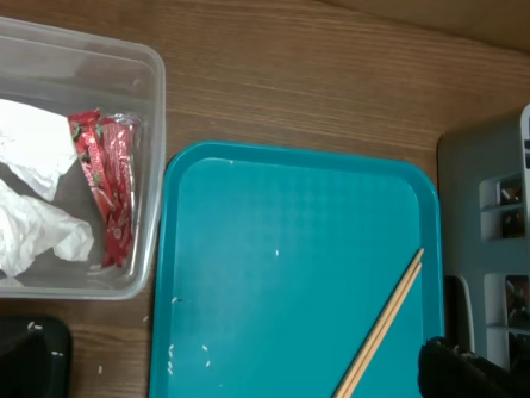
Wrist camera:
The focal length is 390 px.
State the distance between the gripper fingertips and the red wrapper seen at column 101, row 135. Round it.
~29 cm.
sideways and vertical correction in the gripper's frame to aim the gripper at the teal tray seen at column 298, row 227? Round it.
6 cm right and 11 cm down.
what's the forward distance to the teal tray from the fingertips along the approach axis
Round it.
~28 cm.
